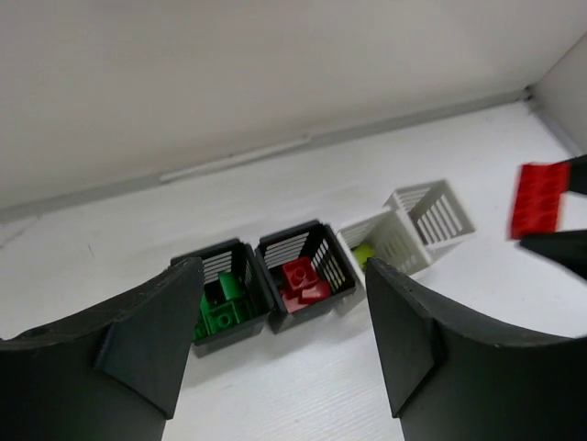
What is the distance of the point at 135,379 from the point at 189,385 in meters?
0.331

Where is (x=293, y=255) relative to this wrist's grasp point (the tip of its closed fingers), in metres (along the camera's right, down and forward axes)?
(0.003, 0.021, 0.289)

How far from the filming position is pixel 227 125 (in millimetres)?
496

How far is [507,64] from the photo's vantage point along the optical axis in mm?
643

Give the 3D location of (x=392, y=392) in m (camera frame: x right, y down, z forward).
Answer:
(0.030, 0.052, 0.111)

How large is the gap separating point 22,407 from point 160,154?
475mm

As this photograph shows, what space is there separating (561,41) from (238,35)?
626 mm

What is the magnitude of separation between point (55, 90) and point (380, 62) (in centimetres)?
39.9

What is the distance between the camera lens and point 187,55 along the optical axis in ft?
1.216

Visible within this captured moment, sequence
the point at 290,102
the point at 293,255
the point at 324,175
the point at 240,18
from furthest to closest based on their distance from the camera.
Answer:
the point at 324,175 → the point at 290,102 → the point at 293,255 → the point at 240,18

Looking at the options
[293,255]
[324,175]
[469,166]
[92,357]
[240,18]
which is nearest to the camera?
[92,357]

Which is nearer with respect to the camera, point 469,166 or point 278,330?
point 278,330

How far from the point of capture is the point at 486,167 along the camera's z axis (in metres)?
0.609

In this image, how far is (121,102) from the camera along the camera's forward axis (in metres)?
0.389

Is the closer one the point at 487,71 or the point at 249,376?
the point at 249,376

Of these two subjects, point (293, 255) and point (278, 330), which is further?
point (293, 255)

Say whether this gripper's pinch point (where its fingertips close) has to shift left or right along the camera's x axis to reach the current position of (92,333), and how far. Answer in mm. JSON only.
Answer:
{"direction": "left", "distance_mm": 36}

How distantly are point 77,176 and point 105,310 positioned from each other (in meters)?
0.447

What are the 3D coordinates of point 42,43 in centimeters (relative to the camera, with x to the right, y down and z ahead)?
(-21.8, -15.6, 30.6)

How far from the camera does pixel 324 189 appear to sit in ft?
1.740

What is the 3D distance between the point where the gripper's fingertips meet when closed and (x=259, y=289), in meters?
0.210

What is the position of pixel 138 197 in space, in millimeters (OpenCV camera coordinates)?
(-208, -37, 474)

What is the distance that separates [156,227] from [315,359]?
25.7cm

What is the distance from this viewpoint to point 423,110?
2.154ft

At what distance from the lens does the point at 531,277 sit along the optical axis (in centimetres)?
52.0

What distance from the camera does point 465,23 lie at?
1.635ft

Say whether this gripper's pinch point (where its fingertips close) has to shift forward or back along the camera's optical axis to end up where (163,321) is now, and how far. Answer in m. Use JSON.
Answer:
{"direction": "back", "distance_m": 0.042}
